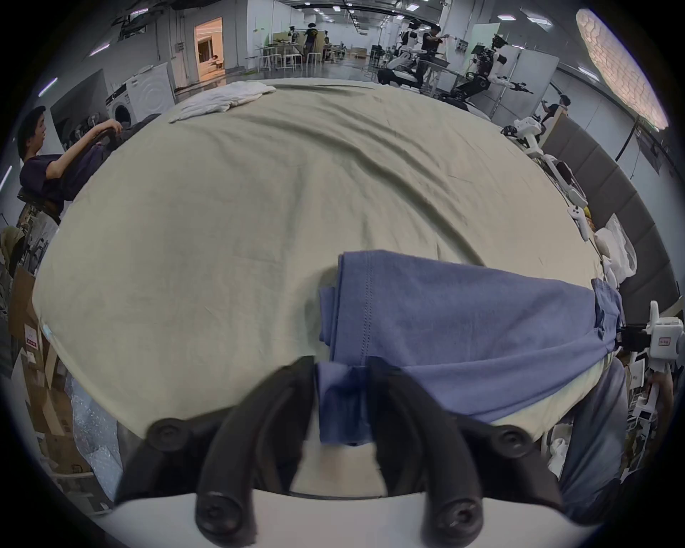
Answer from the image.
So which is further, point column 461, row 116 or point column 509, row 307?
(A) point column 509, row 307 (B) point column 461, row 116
(B)
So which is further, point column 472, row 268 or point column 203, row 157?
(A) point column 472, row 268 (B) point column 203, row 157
(B)
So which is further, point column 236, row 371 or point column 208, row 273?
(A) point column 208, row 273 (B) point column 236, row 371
(A)
